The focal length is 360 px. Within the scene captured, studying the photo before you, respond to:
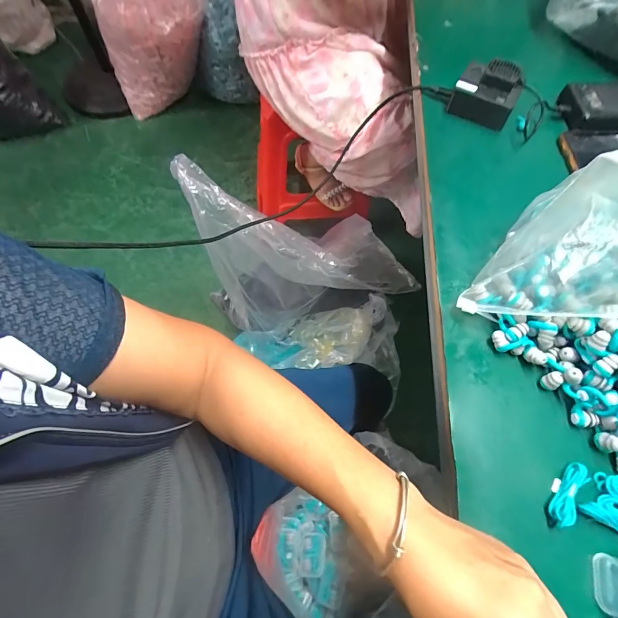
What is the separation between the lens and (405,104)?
67.0 centimetres

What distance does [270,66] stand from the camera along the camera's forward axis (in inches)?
28.21

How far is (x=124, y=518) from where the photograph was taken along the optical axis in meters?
0.24

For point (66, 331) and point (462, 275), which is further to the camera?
point (462, 275)

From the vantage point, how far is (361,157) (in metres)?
0.76

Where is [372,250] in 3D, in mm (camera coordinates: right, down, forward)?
(137, -126, 776)

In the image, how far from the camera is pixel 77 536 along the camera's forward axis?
209mm

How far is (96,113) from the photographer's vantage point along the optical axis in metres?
1.64

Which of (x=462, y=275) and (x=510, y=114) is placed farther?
(x=510, y=114)

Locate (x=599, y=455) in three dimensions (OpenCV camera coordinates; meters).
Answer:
(0.241, 0.121, 0.298)

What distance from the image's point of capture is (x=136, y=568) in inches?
9.74

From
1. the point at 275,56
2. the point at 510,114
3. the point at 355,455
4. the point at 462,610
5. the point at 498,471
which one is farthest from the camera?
the point at 275,56

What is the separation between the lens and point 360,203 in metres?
1.05

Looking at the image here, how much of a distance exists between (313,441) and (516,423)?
177 millimetres

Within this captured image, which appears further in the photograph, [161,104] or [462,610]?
[161,104]

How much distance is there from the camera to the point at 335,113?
72.0cm

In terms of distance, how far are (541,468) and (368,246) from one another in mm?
548

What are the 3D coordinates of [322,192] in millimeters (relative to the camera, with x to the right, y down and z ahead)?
(40, -332, 1025)

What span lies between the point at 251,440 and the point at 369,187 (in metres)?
0.74

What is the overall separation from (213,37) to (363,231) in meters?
0.93

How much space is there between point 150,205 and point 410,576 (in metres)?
1.38

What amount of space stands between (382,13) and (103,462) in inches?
33.35

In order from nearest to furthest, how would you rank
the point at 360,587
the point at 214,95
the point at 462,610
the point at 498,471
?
the point at 462,610 → the point at 498,471 → the point at 360,587 → the point at 214,95
